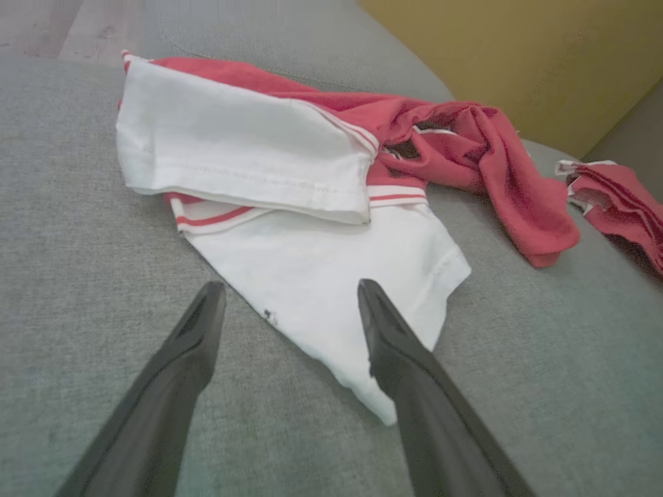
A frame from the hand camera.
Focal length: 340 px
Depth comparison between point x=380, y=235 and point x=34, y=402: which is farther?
point x=380, y=235
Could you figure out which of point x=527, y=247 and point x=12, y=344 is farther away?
That's point x=527, y=247.
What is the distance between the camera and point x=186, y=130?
The depth is 16.2 cm.
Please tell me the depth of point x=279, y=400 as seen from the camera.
Looks like 12.5 cm.
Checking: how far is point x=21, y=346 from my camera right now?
Estimated at 9.9 cm.
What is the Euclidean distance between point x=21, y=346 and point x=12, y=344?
Somewhere around 0.3 cm.
